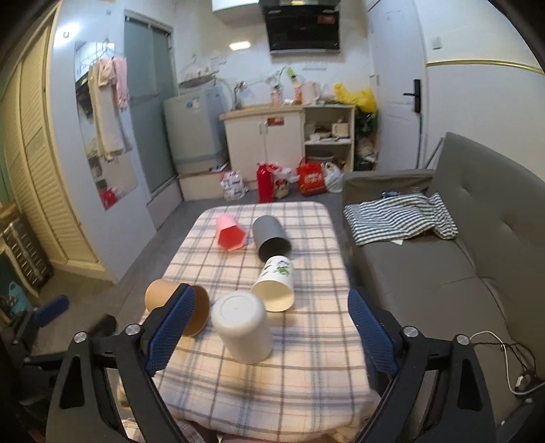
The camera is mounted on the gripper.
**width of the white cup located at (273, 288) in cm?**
6.3cm

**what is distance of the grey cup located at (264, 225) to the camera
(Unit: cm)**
45.2cm

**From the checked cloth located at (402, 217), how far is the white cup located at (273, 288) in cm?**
76.1cm

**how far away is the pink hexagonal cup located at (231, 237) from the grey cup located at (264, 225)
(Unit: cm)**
8.7cm

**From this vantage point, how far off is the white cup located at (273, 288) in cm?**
32.5cm

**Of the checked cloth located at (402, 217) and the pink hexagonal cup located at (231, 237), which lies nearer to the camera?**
The pink hexagonal cup

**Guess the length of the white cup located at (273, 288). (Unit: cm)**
9.5cm

